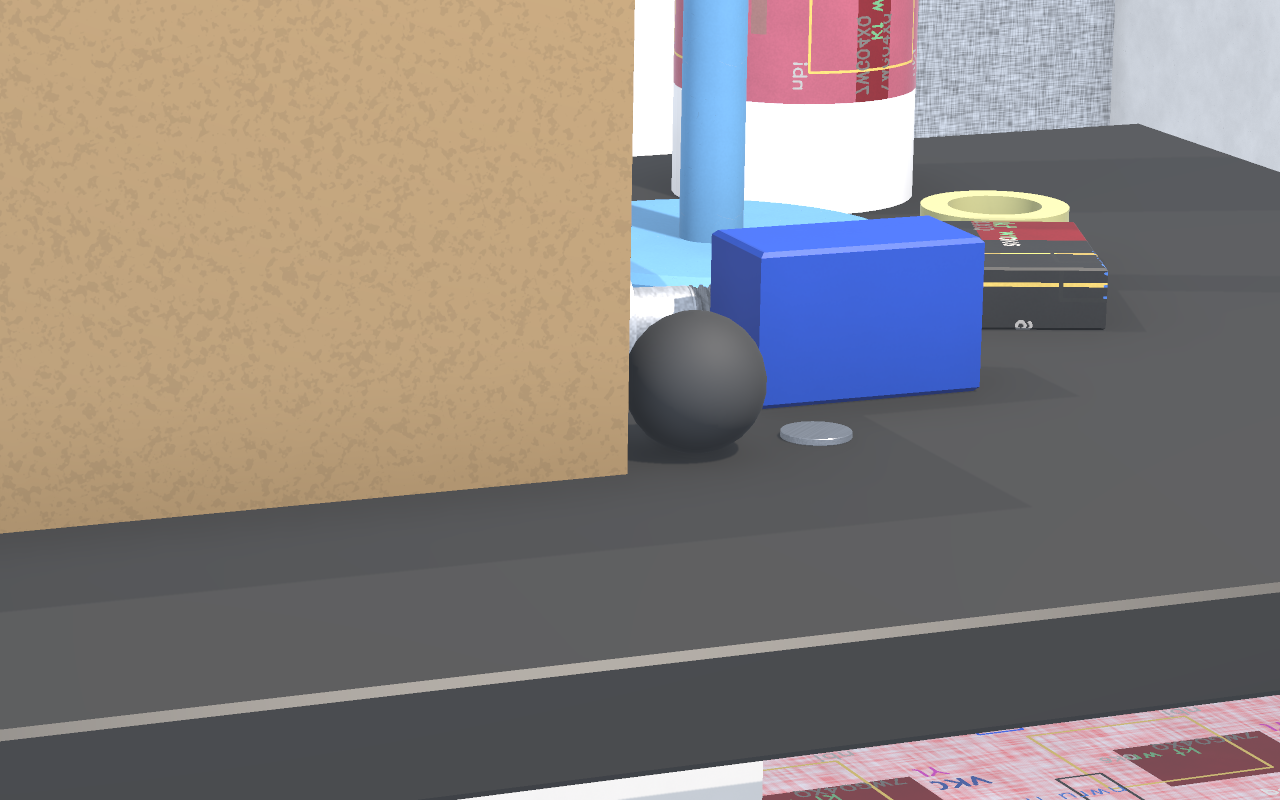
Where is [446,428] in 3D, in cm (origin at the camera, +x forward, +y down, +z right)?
(111.7, 0.8, -5.2)

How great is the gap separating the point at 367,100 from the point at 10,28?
9.7 centimetres

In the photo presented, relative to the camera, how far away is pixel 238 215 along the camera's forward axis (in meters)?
1.079

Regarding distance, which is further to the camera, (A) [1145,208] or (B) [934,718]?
(A) [1145,208]

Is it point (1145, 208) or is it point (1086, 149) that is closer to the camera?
point (1145, 208)

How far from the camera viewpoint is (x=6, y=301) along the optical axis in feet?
3.479

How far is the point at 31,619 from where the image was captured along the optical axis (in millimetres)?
1003

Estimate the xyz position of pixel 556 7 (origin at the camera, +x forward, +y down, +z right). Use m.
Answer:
(1.101, -0.103, -0.022)

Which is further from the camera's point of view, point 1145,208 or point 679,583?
point 1145,208

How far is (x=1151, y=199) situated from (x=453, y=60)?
49.1cm

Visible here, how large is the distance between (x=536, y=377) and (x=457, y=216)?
0.168 ft

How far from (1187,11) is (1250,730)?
182.7 cm

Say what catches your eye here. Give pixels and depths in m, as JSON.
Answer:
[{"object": "ball", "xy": [696, 381], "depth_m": 1.141}, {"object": "box", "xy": [1039, 276], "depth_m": 1.312}]

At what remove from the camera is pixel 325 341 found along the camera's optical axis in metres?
1.097

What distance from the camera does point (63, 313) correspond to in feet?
3.501

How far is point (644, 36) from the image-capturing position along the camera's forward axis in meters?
1.975

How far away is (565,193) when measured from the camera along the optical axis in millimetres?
1114

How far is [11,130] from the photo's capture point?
105.1cm
